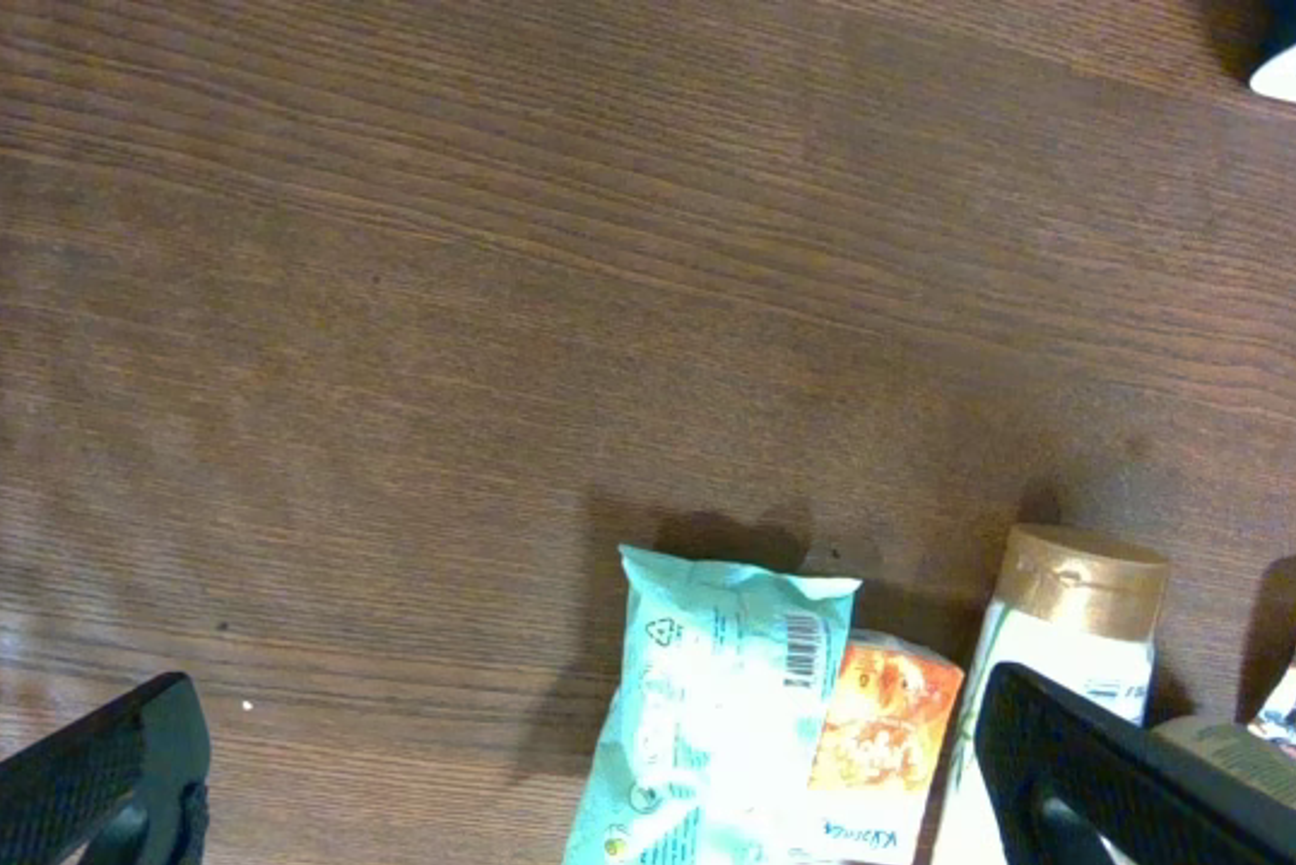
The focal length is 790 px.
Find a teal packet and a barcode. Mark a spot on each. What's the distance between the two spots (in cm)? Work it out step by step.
Teal packet: pixel (735, 627), depth ≈ 24.7 cm
Barcode: pixel (800, 625), depth ≈ 25.3 cm
Offset across the image ≈ 2.2 cm
Depth offset = 25.3 - 24.7 = 0.6 cm
Distance = sqrt(offset across the image^2 + depth offset^2) = sqrt(2.2^2 + 0.6^2) = 2.3 cm
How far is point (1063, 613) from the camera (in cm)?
25.1
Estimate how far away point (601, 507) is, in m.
0.273
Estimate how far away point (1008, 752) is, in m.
0.089
